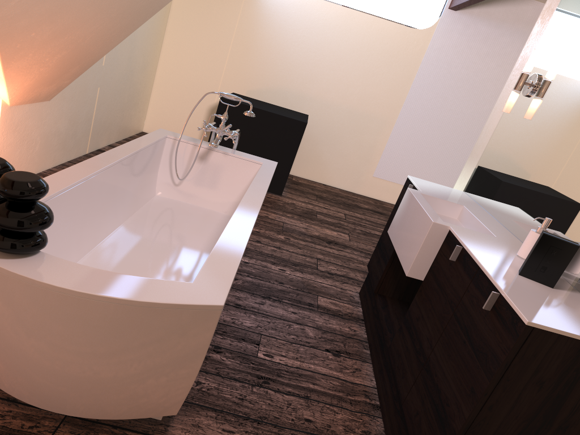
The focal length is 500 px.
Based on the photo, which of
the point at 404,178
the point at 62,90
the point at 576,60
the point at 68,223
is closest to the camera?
the point at 68,223

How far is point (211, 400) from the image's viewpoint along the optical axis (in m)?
2.01

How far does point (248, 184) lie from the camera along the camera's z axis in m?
3.20

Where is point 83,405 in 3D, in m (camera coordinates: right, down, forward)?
(-0.64, 0.52, 1.56)

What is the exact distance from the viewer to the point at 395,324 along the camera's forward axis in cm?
263

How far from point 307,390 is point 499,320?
104 centimetres

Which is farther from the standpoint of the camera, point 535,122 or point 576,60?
point 535,122

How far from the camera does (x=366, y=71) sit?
18.7 feet

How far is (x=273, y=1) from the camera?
5.52 meters

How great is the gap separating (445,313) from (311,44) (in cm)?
451

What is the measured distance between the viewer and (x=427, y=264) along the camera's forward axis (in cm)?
217

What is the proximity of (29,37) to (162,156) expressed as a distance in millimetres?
996

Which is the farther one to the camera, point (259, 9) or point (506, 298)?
point (259, 9)

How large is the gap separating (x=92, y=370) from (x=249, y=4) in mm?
5065

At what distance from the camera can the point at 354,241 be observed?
442 cm

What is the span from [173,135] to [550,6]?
234 cm

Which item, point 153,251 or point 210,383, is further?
point 153,251

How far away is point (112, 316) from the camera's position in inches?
50.4

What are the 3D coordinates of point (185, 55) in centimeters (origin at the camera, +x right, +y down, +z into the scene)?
(-120, -209, 574)

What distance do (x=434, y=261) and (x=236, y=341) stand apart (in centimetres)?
101

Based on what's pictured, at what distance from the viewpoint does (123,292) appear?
1278 millimetres

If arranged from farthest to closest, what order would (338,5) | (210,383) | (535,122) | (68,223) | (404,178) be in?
(404,178), (338,5), (535,122), (210,383), (68,223)

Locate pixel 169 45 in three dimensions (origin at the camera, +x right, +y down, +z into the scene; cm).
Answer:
(-137, -219, 571)
